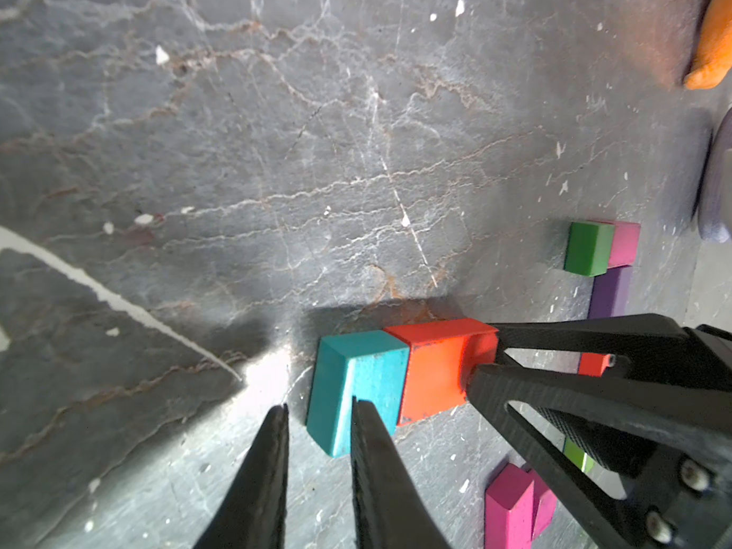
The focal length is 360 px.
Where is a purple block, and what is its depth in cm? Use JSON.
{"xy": [609, 296], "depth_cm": 25.8}
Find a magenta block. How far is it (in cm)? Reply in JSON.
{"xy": [510, 490], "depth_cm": 20.8}
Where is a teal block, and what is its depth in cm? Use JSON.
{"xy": [362, 360], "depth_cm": 11.0}
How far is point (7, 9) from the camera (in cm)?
6.4
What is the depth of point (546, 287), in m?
0.217
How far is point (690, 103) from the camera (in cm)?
35.7
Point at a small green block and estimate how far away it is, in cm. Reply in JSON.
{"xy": [588, 250], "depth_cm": 21.7}
